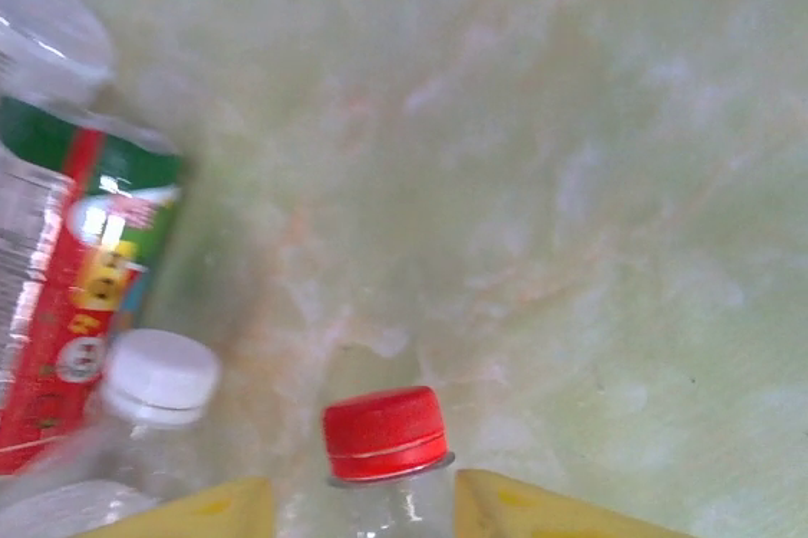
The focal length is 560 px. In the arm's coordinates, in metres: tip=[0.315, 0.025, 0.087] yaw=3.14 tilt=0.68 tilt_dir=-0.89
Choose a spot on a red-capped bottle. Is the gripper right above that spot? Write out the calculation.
Red-capped bottle: pixel (385, 435)
Going straight down, the gripper lands at: (441, 449)
Gap right in the picture ≈ -0.011 m
Gap up in the picture ≈ 0.003 m
Picture right, in the arm's axes = (cos(yaw), sin(yaw)) = (cos(3.14), sin(3.14)) = (-1.000, 0.002)
Picture up, in the arm's axes = (-sin(yaw), cos(yaw)) = (-0.002, -1.000)
Move = gap right · picture right + gap up · picture up = -0.011 · (-1.000, 0.002) + 0.003 · (-0.002, -1.000) = (0.011, -0.003) m
Goal = tip + move = (0.315, 0.025) + (0.011, -0.003) = (0.326, 0.022) m
Length of the move = √(0.011² + (-0.003)²) = 0.011 m
Lined up (within 0.02 m)? 0.011 < 0.02, so yes
